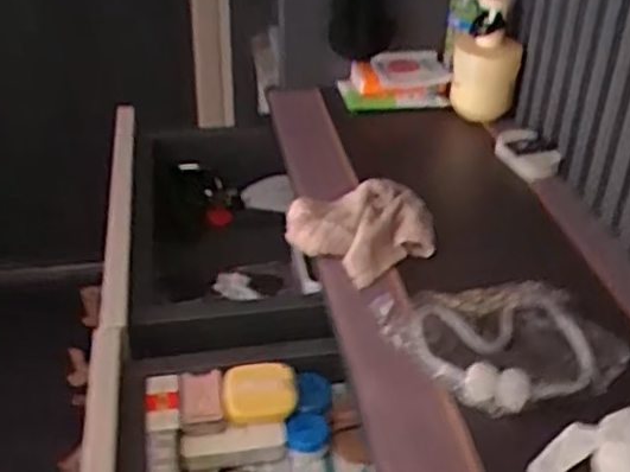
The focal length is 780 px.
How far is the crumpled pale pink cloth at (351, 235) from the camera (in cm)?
69.1
